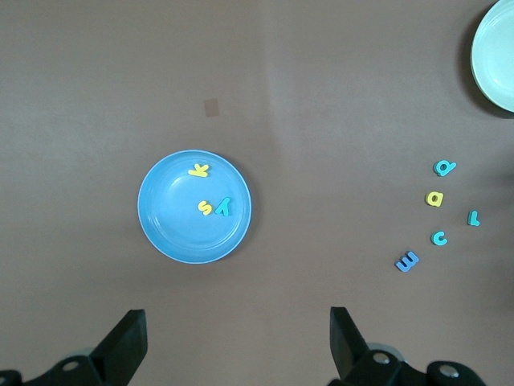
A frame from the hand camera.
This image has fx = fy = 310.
Side to side, the width of the blue plate located at (x=193, y=237) is about 19.6 cm.
The blue plate located at (x=193, y=237) has a depth from the camera of 56.2 cm.
